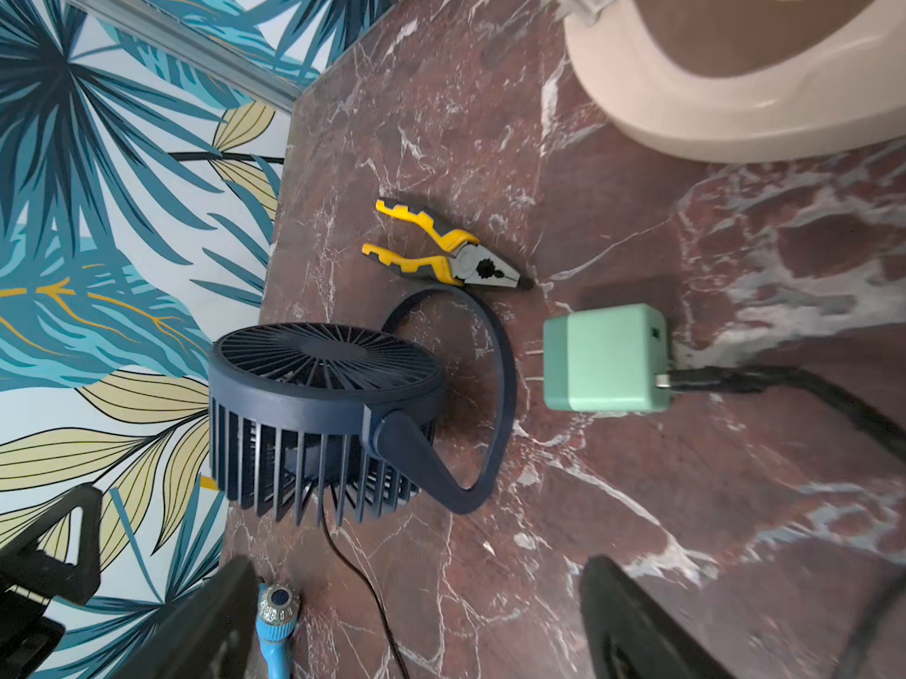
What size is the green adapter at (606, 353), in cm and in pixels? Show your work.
True size ≈ 4.1 cm
Endpoints: (605, 308), (608, 413)
Size in pixels = √((608 − 605)² + (413 − 308)²) = 105 px
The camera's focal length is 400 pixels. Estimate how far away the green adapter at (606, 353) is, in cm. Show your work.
Depth = focal length × true size / size in pixels = 400 × 4.1 / 105 = 15.6 cm
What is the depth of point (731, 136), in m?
0.148
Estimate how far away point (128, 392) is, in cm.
55.5
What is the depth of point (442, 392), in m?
0.211
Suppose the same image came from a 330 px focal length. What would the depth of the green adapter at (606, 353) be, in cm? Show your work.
Depth = focal length × true size / size in pixels = 330 × 4.1 / 105 = 12.9 cm
